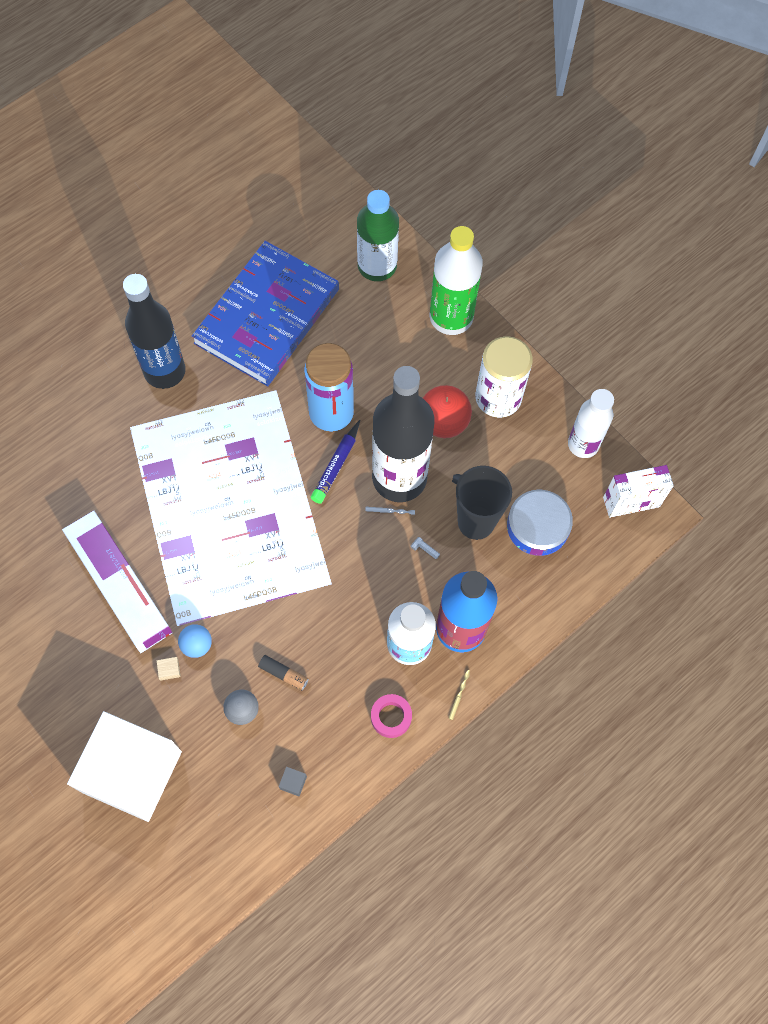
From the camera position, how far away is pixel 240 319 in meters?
1.705

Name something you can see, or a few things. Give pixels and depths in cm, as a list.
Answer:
- can (539, 522): 159.2 cm

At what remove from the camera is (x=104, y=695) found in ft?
5.047

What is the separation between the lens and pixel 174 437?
1.665 metres

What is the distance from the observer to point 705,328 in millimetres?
2569

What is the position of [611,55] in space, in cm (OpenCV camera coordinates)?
(53.5, -107.4, 282.0)

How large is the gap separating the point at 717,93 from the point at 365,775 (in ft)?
6.539

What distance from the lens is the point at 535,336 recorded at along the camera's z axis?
8.389ft

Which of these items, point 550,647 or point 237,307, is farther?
point 237,307

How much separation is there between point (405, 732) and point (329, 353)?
0.495 m

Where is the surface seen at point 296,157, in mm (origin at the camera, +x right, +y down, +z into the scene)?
(-134, -541, 1830)

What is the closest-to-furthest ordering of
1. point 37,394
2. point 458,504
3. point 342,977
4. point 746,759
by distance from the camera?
point 458,504 < point 37,394 < point 342,977 < point 746,759

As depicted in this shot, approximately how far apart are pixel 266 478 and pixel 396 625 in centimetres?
31.2

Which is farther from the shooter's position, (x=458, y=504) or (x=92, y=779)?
(x=458, y=504)

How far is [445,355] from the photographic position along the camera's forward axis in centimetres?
171.6

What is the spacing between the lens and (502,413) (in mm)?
1666

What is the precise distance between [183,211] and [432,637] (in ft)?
2.526

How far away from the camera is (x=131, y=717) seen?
152.9 cm
